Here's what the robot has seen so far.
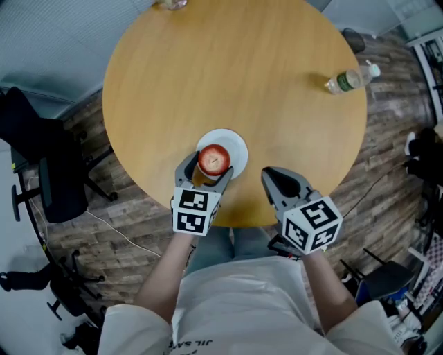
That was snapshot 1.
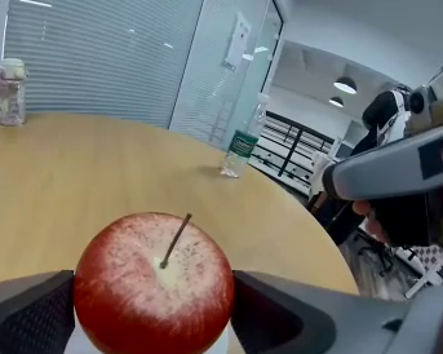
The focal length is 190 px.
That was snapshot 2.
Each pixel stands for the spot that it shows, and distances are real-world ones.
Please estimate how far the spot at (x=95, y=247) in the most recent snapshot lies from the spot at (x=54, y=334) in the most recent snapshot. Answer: 39 millimetres
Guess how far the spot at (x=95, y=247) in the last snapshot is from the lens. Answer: 59 millimetres
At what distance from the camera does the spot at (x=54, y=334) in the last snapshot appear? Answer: 41 millimetres
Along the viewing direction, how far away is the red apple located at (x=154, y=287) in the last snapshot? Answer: 54 millimetres
